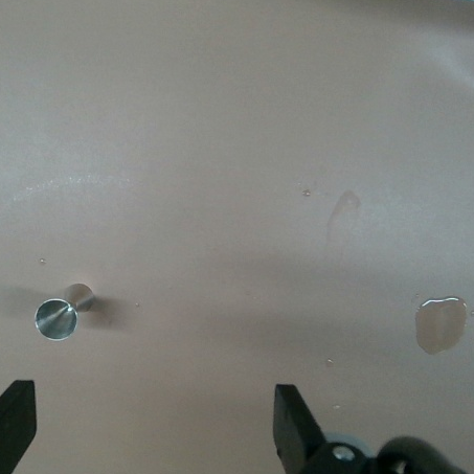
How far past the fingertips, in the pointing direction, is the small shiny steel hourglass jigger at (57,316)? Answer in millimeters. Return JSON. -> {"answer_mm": 297}
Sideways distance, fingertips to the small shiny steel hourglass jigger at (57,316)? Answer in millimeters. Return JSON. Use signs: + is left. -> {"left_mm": 131}
